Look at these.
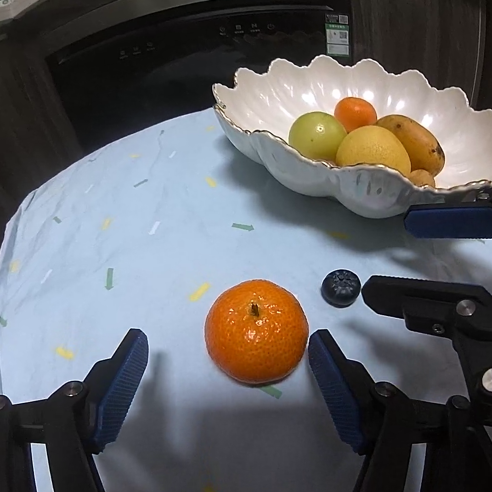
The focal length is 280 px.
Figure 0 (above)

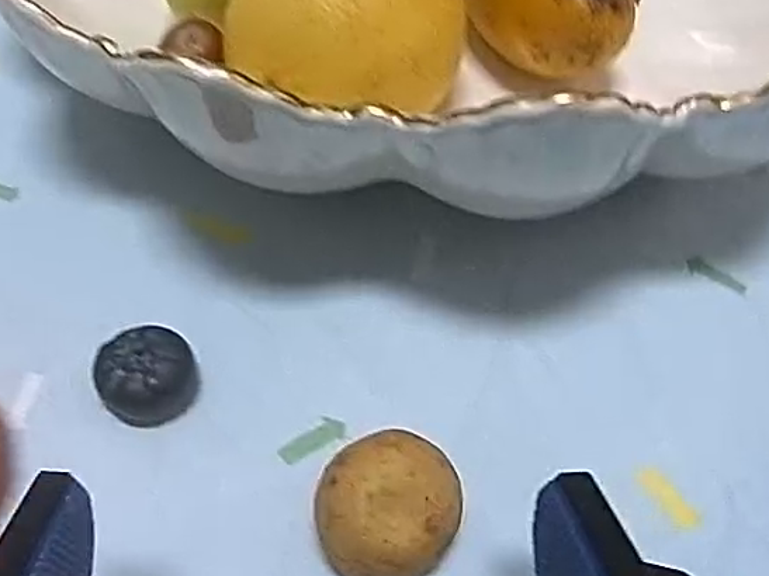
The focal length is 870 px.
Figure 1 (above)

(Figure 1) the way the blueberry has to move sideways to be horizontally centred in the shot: right.
